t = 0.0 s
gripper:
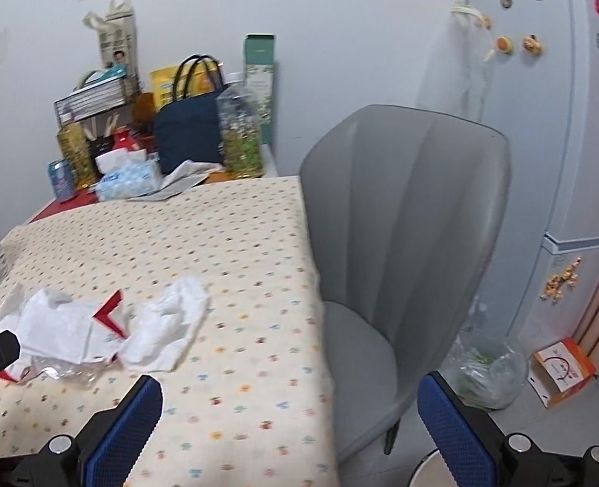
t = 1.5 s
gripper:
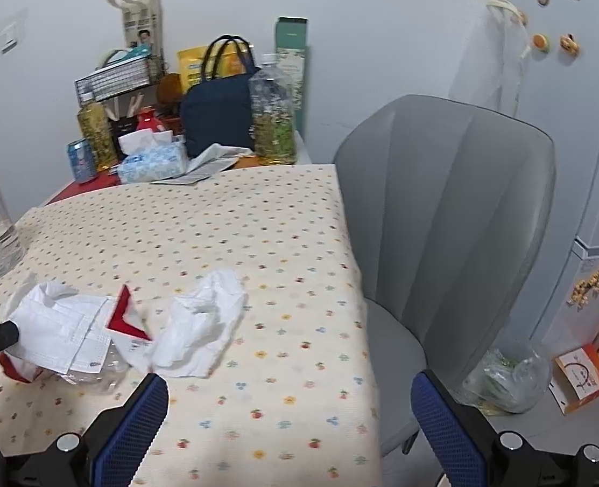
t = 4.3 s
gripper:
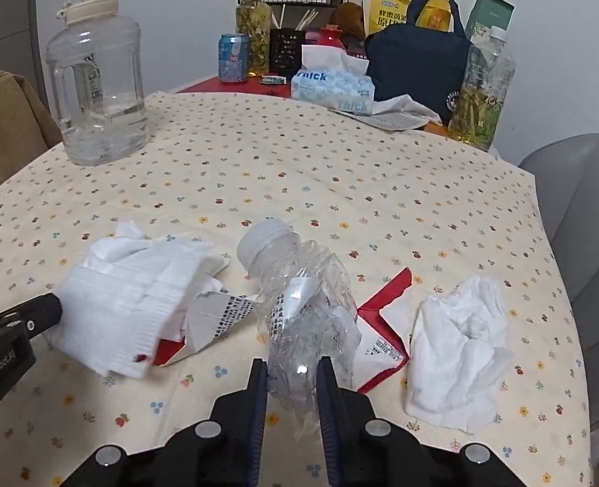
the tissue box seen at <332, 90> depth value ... 50 cm
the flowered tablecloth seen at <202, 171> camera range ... 33 cm
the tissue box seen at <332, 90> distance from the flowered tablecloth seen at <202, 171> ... 29 cm
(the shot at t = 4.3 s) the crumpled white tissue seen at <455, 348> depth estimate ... 18 cm
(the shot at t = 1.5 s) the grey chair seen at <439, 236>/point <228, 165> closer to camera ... The grey chair seen at <439, 236>
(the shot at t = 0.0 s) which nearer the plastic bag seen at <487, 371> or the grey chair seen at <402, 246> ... The grey chair
